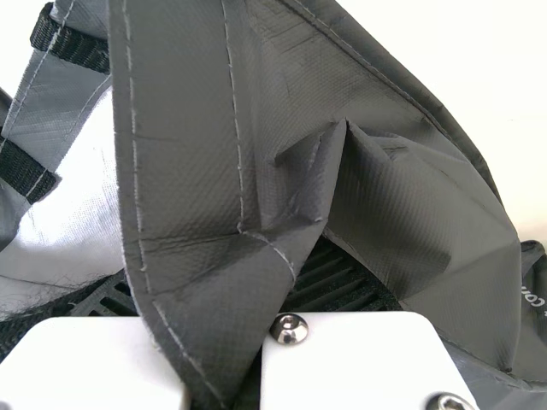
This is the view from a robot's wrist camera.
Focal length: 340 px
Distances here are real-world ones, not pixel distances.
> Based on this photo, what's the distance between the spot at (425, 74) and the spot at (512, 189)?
About 5.8 inches apart.
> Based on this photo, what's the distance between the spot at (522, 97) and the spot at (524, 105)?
About 0.5 inches apart.
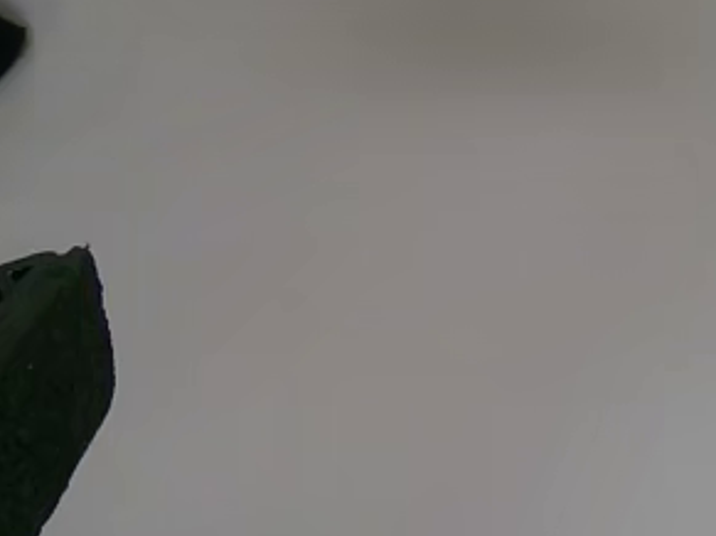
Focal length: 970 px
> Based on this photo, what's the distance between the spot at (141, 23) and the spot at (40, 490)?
About 11.2 inches apart.
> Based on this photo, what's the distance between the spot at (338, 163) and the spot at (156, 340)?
About 3.4 inches apart.
